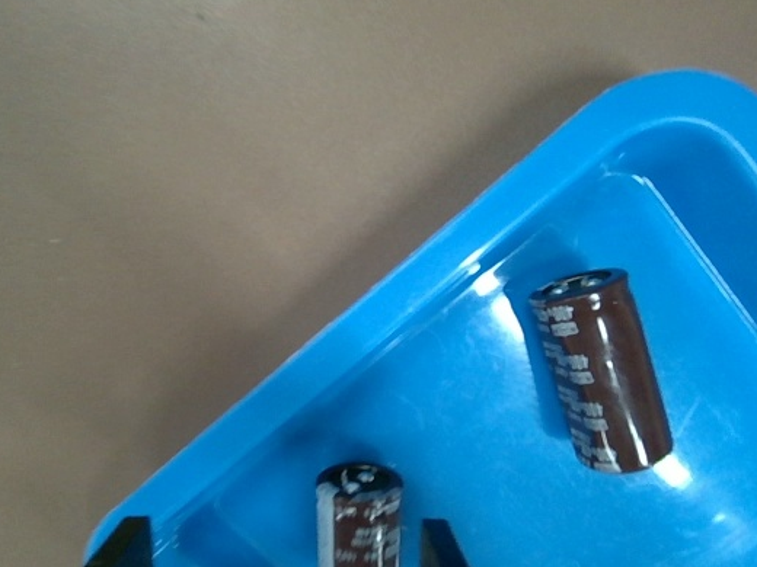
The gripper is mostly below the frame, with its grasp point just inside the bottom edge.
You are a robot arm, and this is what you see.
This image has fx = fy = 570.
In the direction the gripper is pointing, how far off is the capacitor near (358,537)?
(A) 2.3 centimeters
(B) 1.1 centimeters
A
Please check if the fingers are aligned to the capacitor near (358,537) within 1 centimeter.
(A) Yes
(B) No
B
